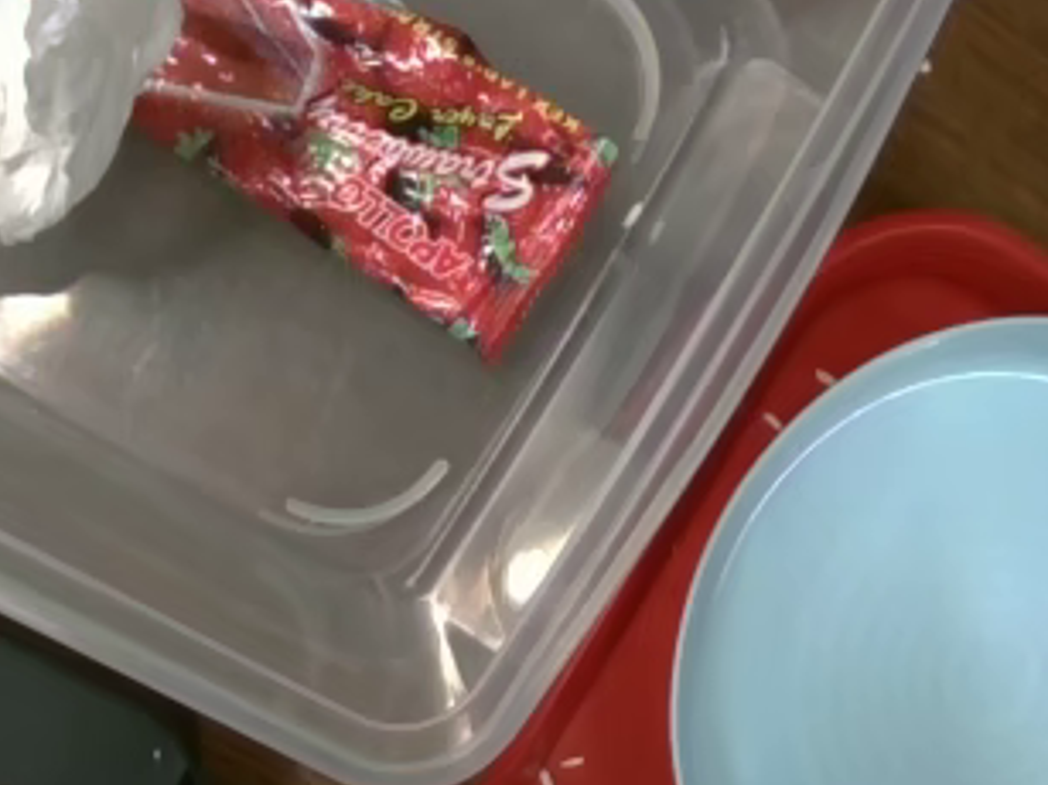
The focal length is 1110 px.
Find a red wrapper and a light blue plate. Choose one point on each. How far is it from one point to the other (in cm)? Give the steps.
Red wrapper: pixel (336, 100), depth: about 23.3 cm
Light blue plate: pixel (1018, 629), depth: about 29.4 cm
Difference across the image: about 20.7 cm
Depth difference = 29.4 - 23.3 = 6.1 cm
Distance = sqrt(difference across the image^2 + depth difference^2) = sqrt(20.7^2 + 6.1^2) = 21.6 cm
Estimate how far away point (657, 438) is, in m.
0.173
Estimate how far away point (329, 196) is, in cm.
23.9
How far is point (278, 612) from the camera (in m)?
0.260
